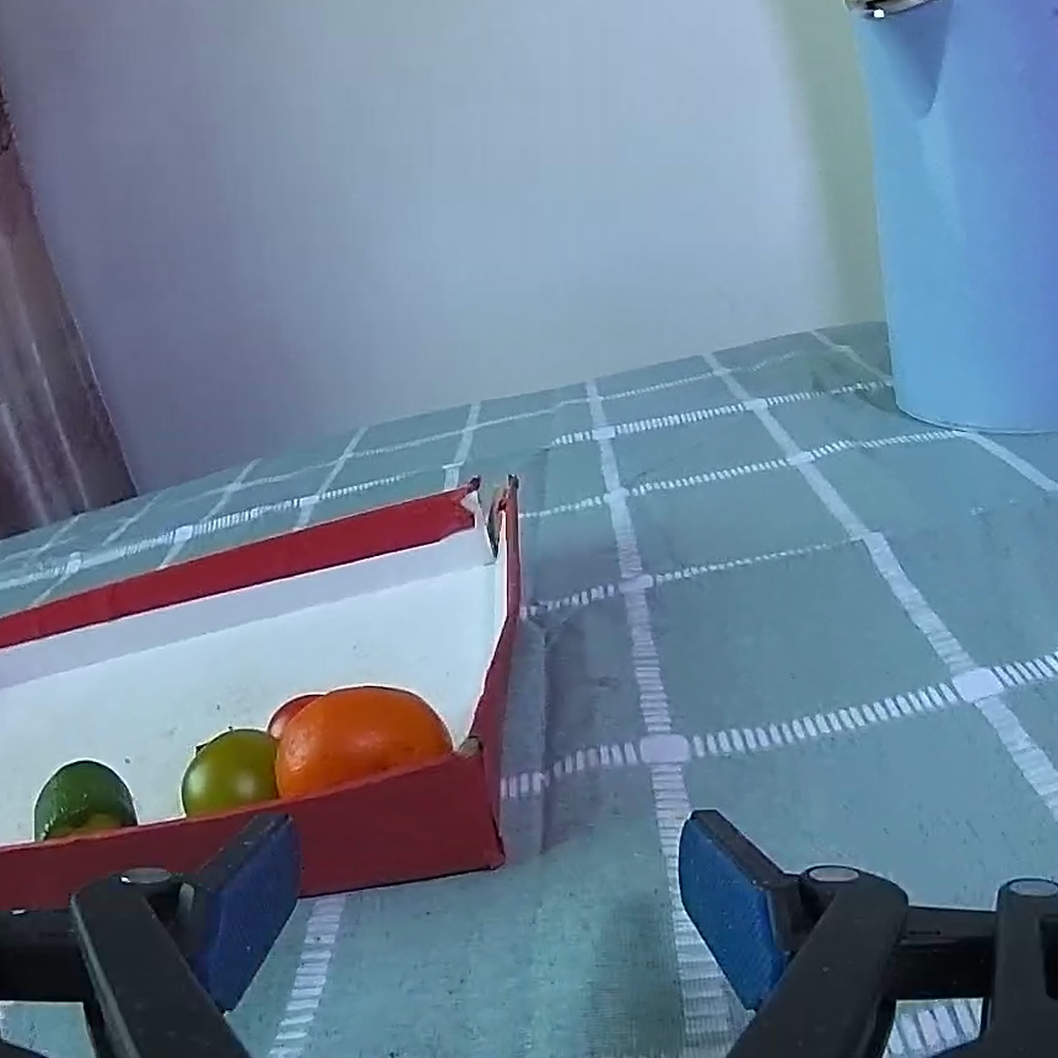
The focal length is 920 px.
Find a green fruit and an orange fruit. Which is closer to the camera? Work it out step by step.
Green fruit: pixel (87, 797), depth: about 24.4 cm
Orange fruit: pixel (367, 730), depth: about 22.1 cm
Comparison: 22.1 < 24.4
Closer to the camera: orange fruit
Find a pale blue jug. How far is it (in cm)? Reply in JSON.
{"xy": [1002, 204], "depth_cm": 34.6}
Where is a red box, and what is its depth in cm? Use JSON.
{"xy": [409, 592], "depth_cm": 37.7}
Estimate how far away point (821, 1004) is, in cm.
6.7
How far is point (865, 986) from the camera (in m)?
0.070
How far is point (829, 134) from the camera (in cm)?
91.1
